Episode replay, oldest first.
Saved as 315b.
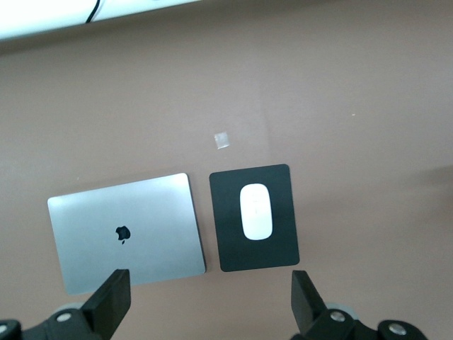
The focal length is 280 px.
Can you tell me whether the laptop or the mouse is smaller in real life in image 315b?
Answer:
The mouse
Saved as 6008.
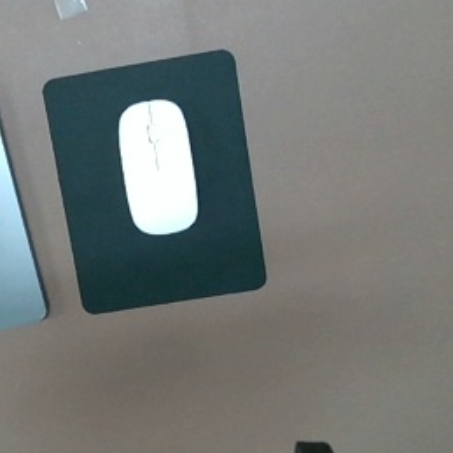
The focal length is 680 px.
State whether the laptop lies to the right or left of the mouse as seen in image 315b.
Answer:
Left
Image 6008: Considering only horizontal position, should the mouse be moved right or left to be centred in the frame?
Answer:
Right
